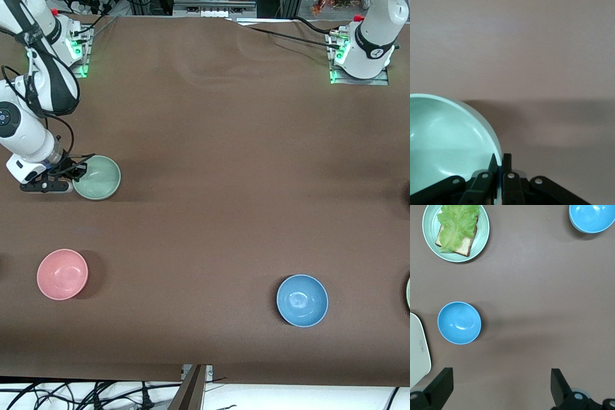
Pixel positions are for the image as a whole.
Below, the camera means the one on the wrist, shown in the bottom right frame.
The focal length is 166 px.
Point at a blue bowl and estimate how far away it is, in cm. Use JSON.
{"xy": [459, 323], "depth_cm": 54.7}
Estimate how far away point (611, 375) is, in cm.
57.5
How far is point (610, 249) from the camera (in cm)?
49.7
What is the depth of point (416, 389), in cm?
60.0
